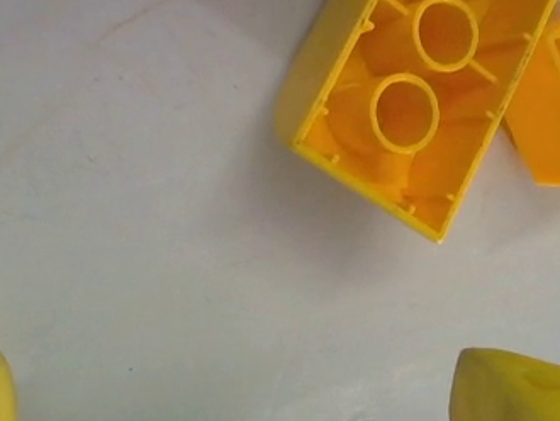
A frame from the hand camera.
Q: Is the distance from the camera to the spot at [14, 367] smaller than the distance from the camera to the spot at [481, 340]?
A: Yes
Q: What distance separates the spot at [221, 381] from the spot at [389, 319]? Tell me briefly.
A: Roughly 0.036 m in a straight line.
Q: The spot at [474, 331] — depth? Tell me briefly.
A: Roughly 0.145 m from the viewpoint.
